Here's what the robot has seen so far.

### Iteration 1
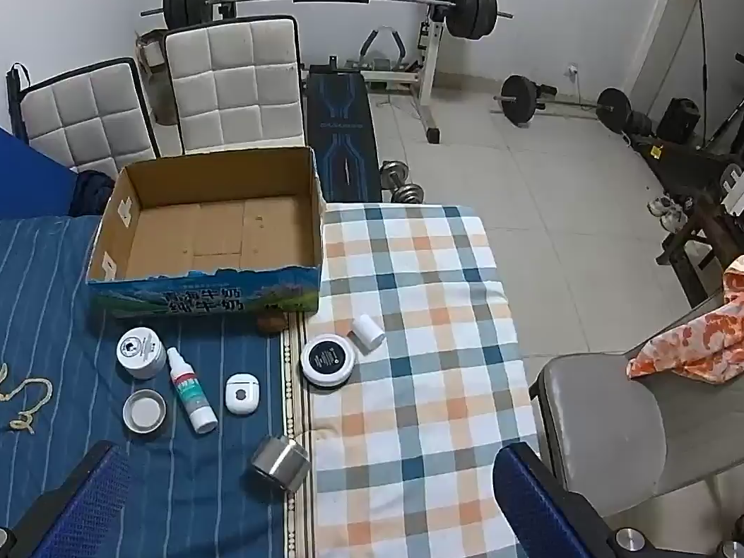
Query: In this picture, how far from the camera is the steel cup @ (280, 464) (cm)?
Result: 47.2 cm.

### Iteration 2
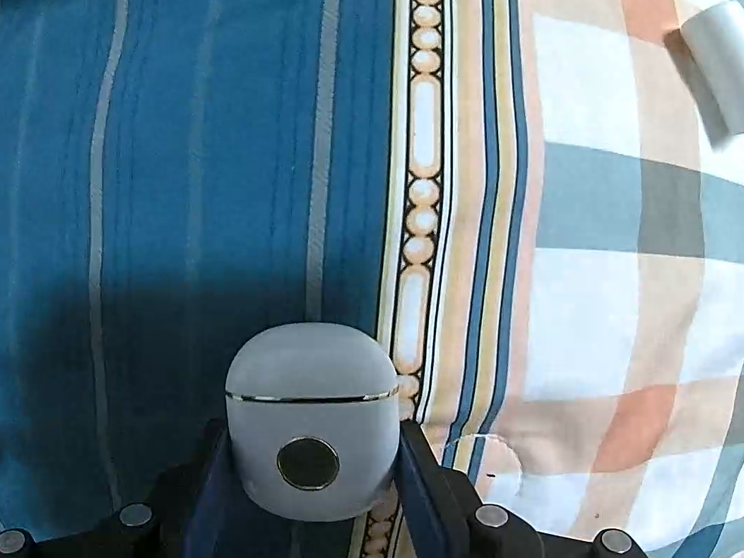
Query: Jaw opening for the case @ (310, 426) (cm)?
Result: Looks like 4.1 cm.
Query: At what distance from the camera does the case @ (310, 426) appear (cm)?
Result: That's 9.6 cm.
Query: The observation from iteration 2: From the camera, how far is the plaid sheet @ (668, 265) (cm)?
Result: About 9.7 cm.
